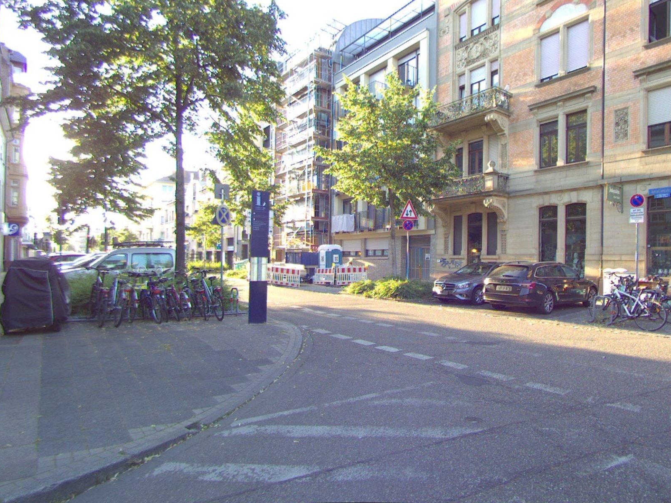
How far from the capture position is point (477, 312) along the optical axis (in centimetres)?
1157

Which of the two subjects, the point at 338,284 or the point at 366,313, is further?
the point at 338,284

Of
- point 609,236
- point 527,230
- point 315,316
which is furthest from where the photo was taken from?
point 527,230

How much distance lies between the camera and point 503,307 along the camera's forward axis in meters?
12.3

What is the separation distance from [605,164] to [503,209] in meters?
4.70

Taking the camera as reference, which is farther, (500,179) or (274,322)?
(500,179)

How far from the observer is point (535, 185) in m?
18.0

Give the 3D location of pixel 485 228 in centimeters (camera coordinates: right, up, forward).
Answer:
(759, 112, 2048)

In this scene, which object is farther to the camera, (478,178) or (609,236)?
(478,178)

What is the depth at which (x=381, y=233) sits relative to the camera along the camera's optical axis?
26.9 m

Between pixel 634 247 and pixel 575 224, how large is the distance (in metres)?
7.09

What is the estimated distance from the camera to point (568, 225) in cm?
2166

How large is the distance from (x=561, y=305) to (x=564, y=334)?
4929 mm

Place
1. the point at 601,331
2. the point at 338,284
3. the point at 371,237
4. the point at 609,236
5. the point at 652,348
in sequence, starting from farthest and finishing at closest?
the point at 371,237 > the point at 338,284 > the point at 609,236 > the point at 601,331 > the point at 652,348

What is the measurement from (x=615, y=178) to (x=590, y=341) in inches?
423

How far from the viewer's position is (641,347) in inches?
268

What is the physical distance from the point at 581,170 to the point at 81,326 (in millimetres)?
17729

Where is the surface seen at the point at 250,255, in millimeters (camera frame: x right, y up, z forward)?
(-1845, -91, 9181)

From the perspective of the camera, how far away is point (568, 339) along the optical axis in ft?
24.6

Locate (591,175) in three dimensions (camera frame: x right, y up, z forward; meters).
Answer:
(10.40, 2.96, 16.12)

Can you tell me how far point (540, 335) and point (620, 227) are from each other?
10155 mm

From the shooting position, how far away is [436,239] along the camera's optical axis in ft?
75.3

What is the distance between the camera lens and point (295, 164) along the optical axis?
3286 centimetres
